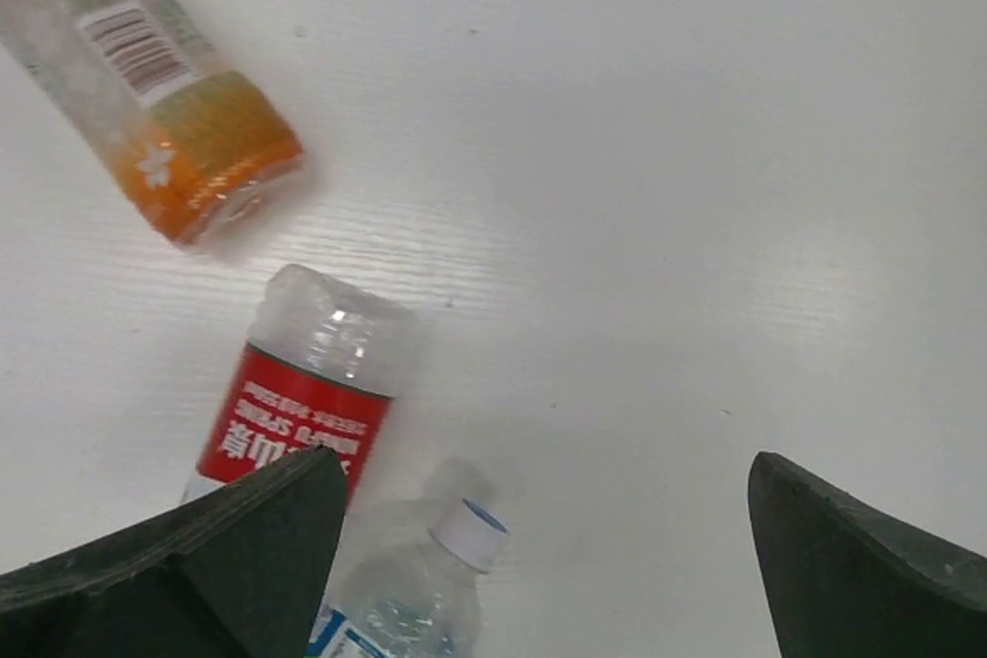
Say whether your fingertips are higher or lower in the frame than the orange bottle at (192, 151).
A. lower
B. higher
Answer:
A. lower
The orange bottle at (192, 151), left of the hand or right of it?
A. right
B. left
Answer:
B. left
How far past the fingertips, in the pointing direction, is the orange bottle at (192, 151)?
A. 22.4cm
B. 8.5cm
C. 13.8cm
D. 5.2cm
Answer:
C. 13.8cm
